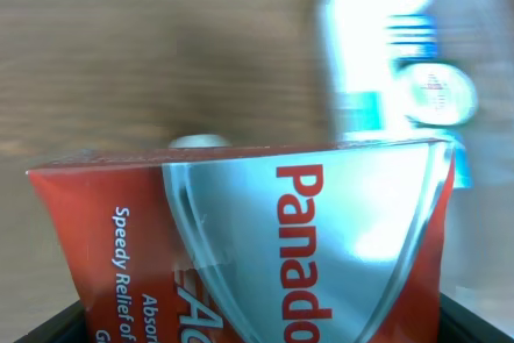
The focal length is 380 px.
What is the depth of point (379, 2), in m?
0.33
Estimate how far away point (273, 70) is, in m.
0.36
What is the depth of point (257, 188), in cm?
6.4
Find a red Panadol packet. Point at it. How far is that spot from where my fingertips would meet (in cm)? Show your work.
Where the fingertips would meet: at (250, 306), depth ≈ 9.5 cm
Red Panadol packet: at (252, 254), depth ≈ 6.6 cm
Forward = object depth - fingertip depth = 6.6 - 9.5 = -2.9 cm
Right of the fingertips ≈ 0.1 cm
Down from the fingertips ≈ -2.0 cm
Straight-line distance = √(forward² + right² + down²) = √((-2.9)² + 0.1² + (-2.0)²) = 3.5 cm
